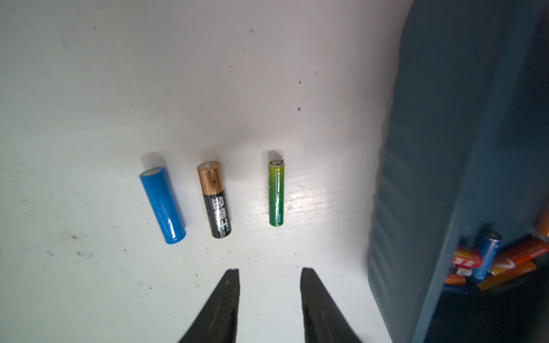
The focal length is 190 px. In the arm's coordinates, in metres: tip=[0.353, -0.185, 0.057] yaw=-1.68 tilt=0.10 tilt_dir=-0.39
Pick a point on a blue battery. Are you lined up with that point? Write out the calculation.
Blue battery: at (162, 205)
Spot straight below the gripper: (270, 226)
Error right in the picture ~ -0.067 m
Error up in the picture ~ 0.019 m
Picture right, in the arm's axes = (cos(yaw), sin(yaw)) = (cos(-1.68), sin(-1.68)) = (-0.109, -0.994)
Picture up, in the arm's axes = (-sin(yaw), cos(yaw)) = (0.994, -0.109)
Move = error right * picture right + error up * picture up = -0.067 * (-0.109, -0.994) + 0.019 * (0.994, -0.109) = (0.026, 0.065) m
Target = tip + move = (0.353, -0.185) + (0.026, 0.065) = (0.379, -0.120) m
Length of the move = sqrt(0.026**2 + 0.065**2) = 0.070 m
Lined up (within 0.02 m)? 0.070 >= 0.02, so no
